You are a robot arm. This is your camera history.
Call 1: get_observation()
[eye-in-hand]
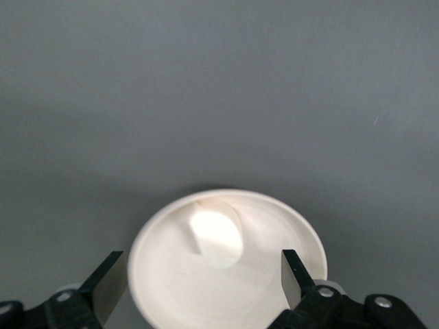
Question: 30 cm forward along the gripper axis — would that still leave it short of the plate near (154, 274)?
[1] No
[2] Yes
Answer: [1] No

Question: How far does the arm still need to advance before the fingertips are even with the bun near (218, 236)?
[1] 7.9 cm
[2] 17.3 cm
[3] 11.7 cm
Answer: [3] 11.7 cm

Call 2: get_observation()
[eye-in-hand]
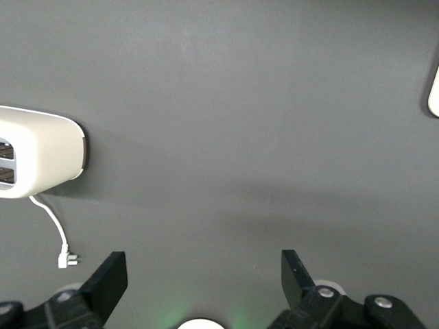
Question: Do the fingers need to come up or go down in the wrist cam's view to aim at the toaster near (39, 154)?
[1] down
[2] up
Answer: [2] up

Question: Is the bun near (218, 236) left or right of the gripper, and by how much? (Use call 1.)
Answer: 0.7 cm right

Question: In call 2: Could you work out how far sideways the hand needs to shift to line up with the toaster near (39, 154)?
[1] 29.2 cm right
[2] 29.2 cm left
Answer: [2] 29.2 cm left

